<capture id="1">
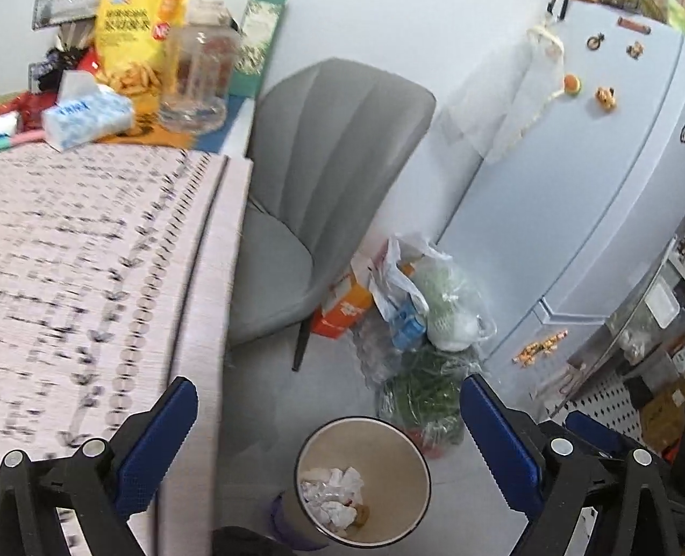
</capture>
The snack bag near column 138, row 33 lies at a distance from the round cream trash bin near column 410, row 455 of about 93 cm.
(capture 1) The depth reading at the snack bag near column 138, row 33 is 39 cm.
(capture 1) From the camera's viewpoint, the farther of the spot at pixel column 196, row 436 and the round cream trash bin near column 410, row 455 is the round cream trash bin near column 410, row 455.
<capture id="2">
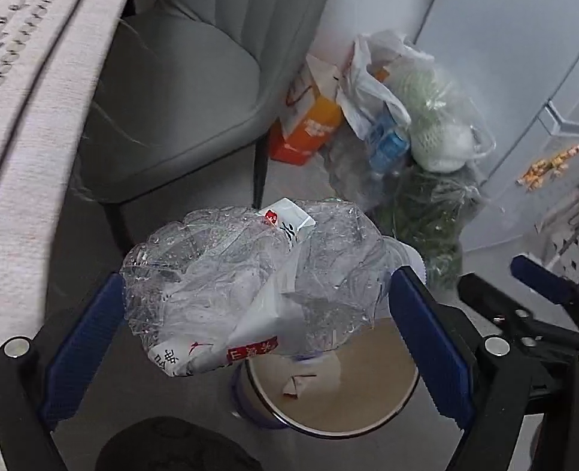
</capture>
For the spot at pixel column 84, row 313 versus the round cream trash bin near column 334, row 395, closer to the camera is the spot at pixel column 84, row 313.
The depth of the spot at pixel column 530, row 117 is 64 cm.
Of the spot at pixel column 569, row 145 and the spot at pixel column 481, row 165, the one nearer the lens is the spot at pixel column 569, row 145.
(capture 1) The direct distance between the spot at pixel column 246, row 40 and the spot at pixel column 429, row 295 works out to 83 cm.
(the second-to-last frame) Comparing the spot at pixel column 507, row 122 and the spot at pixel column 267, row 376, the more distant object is the spot at pixel column 267, row 376.
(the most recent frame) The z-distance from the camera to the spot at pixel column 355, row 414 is 51 cm.
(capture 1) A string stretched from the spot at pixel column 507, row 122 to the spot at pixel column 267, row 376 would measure 109 cm.
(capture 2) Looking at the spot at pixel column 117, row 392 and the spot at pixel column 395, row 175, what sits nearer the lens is the spot at pixel column 117, row 392.
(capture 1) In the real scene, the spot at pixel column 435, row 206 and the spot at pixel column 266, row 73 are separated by 71 cm, point to point.
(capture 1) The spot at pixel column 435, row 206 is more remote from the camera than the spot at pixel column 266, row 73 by 39 cm.
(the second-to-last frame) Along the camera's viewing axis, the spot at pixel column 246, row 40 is 61 cm out.
